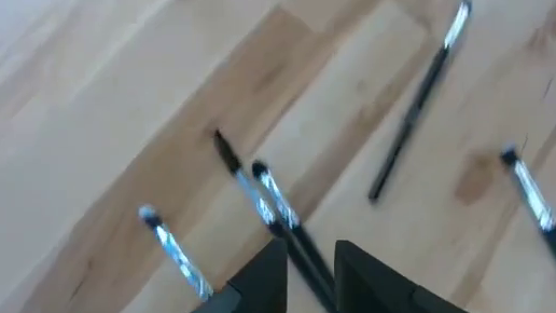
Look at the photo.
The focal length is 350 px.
From the tips of the fingers, how far is it to the thin dark stick at (539, 208) (cm)?
16.4 centimetres

